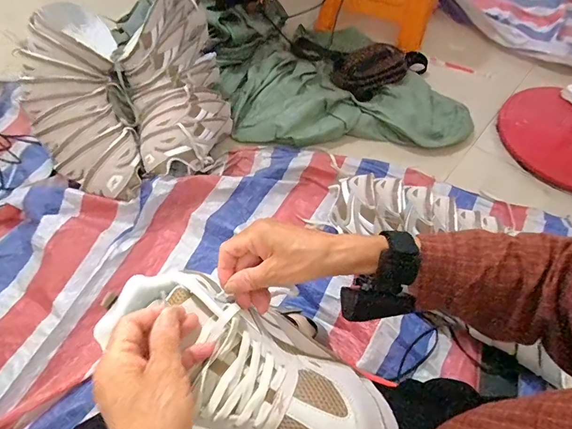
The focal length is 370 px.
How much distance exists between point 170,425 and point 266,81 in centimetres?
101.2

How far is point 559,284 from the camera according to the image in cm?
28.4

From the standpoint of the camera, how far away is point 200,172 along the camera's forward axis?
0.891m

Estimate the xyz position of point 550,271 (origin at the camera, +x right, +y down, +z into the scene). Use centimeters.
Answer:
(21.1, 4.5, 29.3)

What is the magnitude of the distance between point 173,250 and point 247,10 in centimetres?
72.6

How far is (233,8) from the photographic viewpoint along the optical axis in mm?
1050

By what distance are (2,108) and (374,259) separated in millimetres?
1153

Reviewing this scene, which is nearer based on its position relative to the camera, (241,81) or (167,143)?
(167,143)

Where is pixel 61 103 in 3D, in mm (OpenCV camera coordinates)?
(-499, -246, 818)

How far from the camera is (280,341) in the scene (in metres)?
0.362

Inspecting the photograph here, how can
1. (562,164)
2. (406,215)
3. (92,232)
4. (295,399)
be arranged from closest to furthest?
(295,399) < (406,215) < (92,232) < (562,164)

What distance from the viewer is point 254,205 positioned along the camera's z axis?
2.867 ft

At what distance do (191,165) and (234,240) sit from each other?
558 mm

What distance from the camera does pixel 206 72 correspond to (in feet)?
3.137

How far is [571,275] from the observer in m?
0.278

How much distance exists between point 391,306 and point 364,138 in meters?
0.739

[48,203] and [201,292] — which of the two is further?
[48,203]

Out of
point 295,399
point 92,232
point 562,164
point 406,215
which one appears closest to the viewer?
point 295,399

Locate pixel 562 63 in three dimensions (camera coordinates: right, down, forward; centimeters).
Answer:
(85.6, -46.9, 113.8)

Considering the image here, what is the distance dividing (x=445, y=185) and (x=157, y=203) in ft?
2.237

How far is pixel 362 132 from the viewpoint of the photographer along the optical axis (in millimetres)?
1014

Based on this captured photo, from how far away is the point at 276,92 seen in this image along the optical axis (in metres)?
1.008
